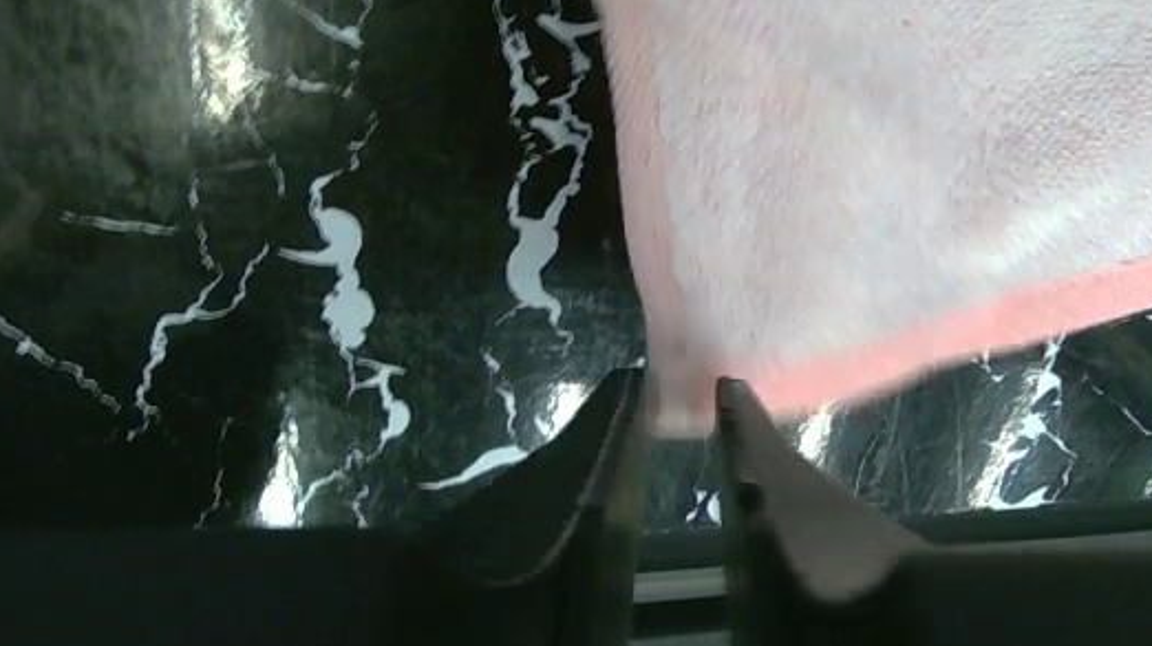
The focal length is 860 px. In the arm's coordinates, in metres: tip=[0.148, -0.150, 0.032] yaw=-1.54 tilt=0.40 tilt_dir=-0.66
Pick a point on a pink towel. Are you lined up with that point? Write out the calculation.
Pink towel: at (1003, 36)
Going straight down, the gripper lands at: (653, 327)
Offset right in the picture ≈ 0.066 m
Offset up in the picture ≈ 0.052 m
Picture right, in the arm's axes = (cos(yaw), sin(yaw)) = (cos(-1.54), sin(-1.54)) = (0.031, -1.000)
Picture up, in the arm's axes = (-sin(yaw), cos(yaw)) = (1.000, 0.031)
Move = offset right × picture right + offset up × picture up = 0.066 × (0.031, -1.000) + 0.052 × (1.000, 0.031) = (0.054, -0.064) m
Goal = tip + move = (0.148, -0.150) + (0.054, -0.064) = (0.202, -0.214) m
Distance to move = √(0.054² + (-0.064)²) = 0.084 m
Lined up (within 0.02 m)? 0.084 ≥ 0.02, so no
